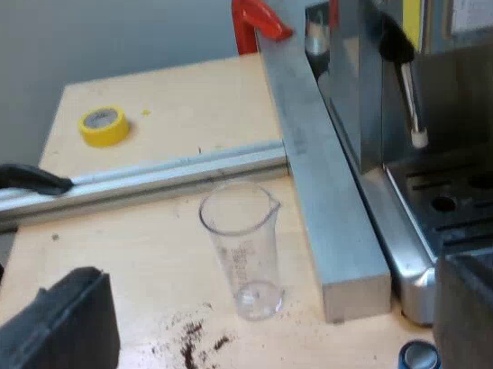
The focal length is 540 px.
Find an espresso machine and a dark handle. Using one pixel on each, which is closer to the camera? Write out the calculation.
Espresso machine: pixel (433, 99), depth ~ 43.2 cm
Dark handle: pixel (11, 175), depth ~ 54.1 cm
Compare the depths: 43.2 < 54.1
Closer: espresso machine
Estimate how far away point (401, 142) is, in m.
0.45
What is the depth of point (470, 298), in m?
0.10
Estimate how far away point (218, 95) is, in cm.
69.3
